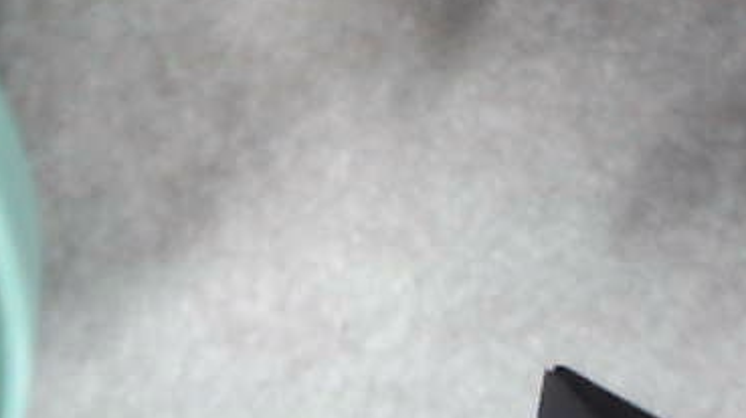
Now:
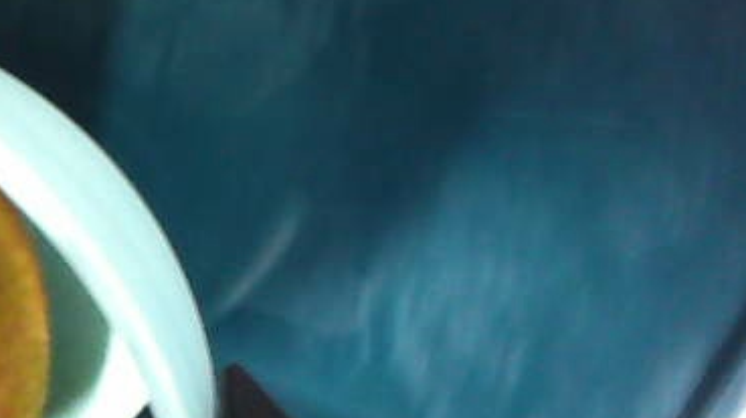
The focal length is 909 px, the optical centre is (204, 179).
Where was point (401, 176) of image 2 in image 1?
out of view
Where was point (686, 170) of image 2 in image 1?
out of view
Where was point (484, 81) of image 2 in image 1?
out of view
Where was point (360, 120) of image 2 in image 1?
out of view
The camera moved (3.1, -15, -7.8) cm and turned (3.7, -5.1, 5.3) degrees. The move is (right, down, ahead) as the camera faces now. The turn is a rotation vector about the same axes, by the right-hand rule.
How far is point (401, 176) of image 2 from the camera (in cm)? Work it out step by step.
Match in image 1: out of view, so can't triangulate
Estimated depth ≈ 16.7 cm
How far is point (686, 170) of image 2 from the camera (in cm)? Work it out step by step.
Match in image 1: out of view, so can't triangulate
Estimated depth ≈ 15.9 cm
